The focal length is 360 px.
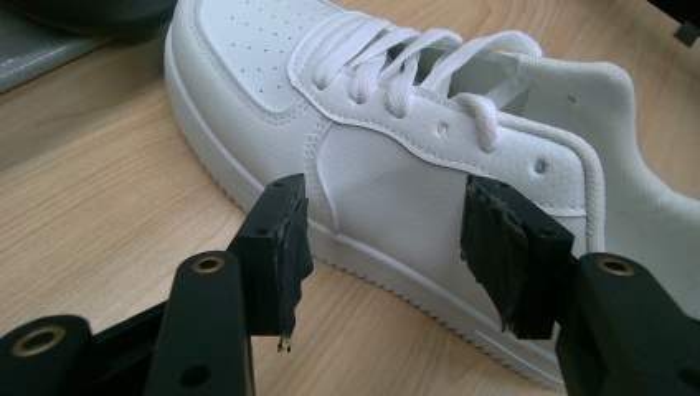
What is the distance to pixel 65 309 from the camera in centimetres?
14.0

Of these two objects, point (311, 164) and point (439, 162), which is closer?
point (439, 162)

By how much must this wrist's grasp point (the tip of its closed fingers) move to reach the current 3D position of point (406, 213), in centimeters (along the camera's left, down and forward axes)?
(-1.2, 0.4, 2.4)

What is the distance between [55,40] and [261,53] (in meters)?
0.12

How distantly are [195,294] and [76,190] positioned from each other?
0.14 metres

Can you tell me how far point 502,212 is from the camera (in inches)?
3.37

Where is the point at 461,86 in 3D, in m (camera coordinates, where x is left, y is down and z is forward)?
(-0.044, -0.044, 0.140)

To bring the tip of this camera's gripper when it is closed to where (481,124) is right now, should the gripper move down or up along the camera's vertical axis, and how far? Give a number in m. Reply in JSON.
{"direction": "up", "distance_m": 0.023}

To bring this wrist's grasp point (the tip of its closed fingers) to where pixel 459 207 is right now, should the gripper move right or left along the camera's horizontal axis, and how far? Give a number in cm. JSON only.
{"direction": "right", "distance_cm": 2.4}

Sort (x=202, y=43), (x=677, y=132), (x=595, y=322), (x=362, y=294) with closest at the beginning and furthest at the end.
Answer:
(x=595, y=322) < (x=202, y=43) < (x=362, y=294) < (x=677, y=132)

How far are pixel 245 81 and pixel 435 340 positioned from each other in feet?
0.48

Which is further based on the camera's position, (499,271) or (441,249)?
(441,249)

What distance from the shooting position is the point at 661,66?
1.125 ft

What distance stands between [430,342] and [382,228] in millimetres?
68

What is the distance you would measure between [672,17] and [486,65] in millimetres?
431

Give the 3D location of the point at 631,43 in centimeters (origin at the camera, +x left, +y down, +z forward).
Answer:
(-27.5, -15.2, 34.8)

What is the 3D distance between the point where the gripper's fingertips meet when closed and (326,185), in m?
0.04

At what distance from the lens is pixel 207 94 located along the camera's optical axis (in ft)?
0.49

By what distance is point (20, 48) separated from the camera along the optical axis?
0.18 metres

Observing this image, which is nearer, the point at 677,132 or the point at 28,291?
the point at 28,291

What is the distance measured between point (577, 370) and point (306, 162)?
104 mm

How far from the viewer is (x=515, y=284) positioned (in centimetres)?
7.8

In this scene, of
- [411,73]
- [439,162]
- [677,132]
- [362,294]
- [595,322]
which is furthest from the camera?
[677,132]

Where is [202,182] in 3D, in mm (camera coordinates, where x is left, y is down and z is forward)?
(73, -8, 177)

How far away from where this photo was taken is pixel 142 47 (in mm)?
203

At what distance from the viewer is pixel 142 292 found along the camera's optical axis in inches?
5.87

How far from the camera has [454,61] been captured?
129 millimetres
